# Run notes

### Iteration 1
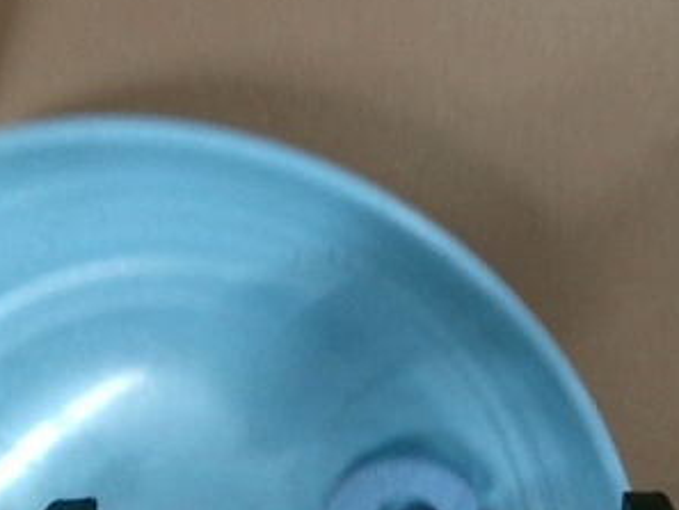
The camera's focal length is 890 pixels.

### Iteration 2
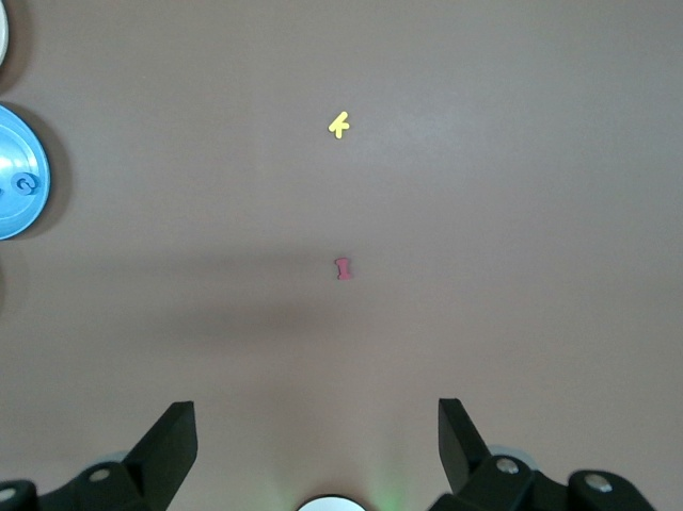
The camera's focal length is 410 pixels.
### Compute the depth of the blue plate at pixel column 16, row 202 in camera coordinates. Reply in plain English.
The blue plate at pixel column 16, row 202 sits 60 cm from the camera.

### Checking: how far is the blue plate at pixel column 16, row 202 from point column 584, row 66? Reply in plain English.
Going straight from the blue plate at pixel column 16, row 202 to point column 584, row 66 covers 83 cm.

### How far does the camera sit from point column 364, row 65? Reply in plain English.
Along the camera's viewing axis, point column 364, row 65 is 57 cm out.

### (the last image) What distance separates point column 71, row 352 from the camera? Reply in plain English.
From the look of it, point column 71, row 352 is 64 cm from the camera.

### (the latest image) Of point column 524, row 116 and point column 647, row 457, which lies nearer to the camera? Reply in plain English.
From the camera's viewpoint, the closer of point column 524, row 116 and point column 647, row 457 is point column 524, row 116.

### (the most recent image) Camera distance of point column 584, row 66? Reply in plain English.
Point column 584, row 66 lies at roughly 57 cm from the camera.

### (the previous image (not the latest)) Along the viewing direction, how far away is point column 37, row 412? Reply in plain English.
Seen from the camera, point column 37, row 412 lies at a depth of 20 cm.

